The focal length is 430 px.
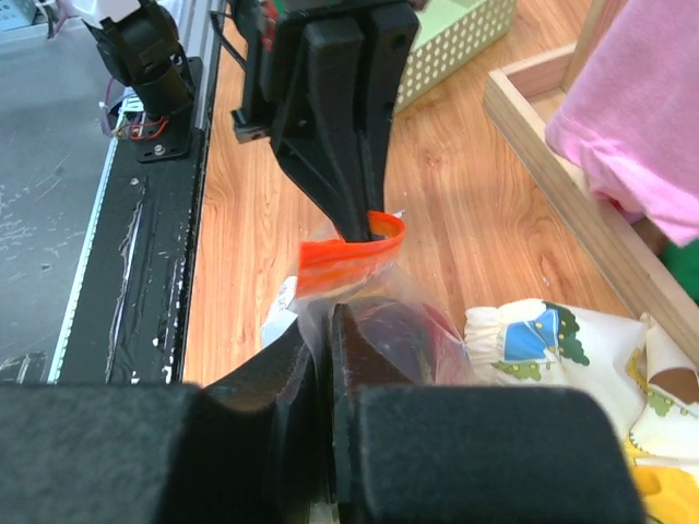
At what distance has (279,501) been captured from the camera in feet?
0.219

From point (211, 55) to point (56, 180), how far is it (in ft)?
0.944

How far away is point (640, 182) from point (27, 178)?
0.677 meters

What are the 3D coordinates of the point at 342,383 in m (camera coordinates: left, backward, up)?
(0.001, -0.080, -0.024)

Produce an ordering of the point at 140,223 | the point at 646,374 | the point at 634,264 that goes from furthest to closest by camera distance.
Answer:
the point at 140,223, the point at 634,264, the point at 646,374

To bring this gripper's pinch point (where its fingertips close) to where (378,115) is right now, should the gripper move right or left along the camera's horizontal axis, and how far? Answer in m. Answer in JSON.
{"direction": "right", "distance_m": 0.022}

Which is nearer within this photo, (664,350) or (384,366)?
(384,366)

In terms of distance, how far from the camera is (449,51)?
510 mm

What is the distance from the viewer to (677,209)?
0.630 ft

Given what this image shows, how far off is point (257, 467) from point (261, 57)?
17.7 centimetres

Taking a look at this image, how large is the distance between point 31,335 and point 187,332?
0.173 m

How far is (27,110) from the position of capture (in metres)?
0.637

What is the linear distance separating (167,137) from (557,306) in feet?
1.642

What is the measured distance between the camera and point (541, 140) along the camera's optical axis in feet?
1.362

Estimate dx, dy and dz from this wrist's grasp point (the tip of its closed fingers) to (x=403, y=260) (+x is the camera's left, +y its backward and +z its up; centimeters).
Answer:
(-6.4, -28.2, 1.8)

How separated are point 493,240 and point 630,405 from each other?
18.4cm

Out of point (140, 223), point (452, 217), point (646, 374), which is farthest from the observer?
point (140, 223)

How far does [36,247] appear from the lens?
502mm

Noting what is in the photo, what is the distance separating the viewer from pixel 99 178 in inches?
21.39

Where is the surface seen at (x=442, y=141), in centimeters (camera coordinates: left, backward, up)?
(-11.4, -49.9, 13.9)

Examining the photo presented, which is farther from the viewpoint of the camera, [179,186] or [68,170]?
[68,170]

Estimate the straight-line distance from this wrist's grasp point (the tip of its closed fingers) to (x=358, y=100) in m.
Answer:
0.104

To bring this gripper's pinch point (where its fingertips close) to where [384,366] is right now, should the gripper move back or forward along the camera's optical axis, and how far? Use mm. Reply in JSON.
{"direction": "back", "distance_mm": 59}

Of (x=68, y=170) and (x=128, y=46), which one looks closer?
(x=128, y=46)

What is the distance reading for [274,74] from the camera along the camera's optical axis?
7.16 inches

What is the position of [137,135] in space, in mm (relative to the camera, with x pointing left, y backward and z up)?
(283, -570, 167)

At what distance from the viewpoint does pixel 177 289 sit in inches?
17.73
